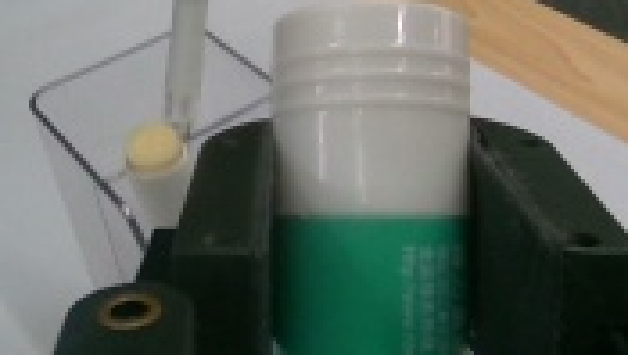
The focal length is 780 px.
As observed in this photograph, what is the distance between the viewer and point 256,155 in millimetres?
93

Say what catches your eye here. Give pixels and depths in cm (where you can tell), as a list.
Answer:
- clear pen-like stick [188, 26]
- green-and-white tube [367, 306]: 8.9 cm

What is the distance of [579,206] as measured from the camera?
8.1 centimetres

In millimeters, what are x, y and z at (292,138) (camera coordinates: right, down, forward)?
(-3, -5, 95)

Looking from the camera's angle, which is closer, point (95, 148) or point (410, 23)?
point (410, 23)

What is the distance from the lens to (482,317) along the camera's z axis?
9.3cm

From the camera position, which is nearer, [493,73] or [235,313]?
[235,313]

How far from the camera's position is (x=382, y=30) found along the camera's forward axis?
0.306 ft

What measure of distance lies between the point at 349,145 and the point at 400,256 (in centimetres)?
1.4

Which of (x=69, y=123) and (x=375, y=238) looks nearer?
(x=375, y=238)

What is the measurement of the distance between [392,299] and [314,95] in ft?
0.085

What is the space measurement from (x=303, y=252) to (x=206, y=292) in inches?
0.79

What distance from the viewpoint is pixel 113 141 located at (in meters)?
0.242

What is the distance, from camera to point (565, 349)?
0.244 feet

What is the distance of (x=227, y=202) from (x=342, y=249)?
15 mm

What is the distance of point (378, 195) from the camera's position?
9.1cm

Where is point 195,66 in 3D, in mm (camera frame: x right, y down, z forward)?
(-38, -36, 247)

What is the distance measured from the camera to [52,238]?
0.322 meters
